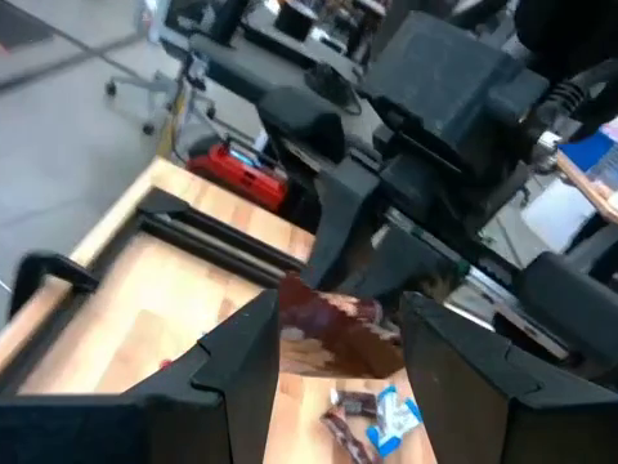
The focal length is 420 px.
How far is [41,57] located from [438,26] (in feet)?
9.198

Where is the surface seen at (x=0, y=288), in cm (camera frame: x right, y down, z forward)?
(-94.6, 17.2, 125.1)

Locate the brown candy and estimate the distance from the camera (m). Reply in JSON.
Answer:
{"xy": [332, 329], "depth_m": 0.123}

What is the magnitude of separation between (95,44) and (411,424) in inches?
120.43

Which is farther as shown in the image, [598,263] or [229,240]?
[598,263]

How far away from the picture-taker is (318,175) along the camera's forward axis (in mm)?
192

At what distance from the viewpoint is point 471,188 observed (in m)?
0.165

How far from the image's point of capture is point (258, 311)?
9.1 centimetres

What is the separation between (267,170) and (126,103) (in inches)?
45.47

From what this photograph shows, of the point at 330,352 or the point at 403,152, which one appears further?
the point at 403,152

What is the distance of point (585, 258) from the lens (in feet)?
7.338

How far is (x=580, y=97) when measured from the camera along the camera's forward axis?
15.6 centimetres

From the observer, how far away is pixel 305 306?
0.120 m

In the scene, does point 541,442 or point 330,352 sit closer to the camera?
point 541,442

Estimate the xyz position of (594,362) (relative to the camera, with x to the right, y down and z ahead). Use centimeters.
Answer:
(9.5, 4.4, 13.9)

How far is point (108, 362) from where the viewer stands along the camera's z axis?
0.411m

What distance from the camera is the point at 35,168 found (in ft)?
5.506

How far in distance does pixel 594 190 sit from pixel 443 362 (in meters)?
2.403
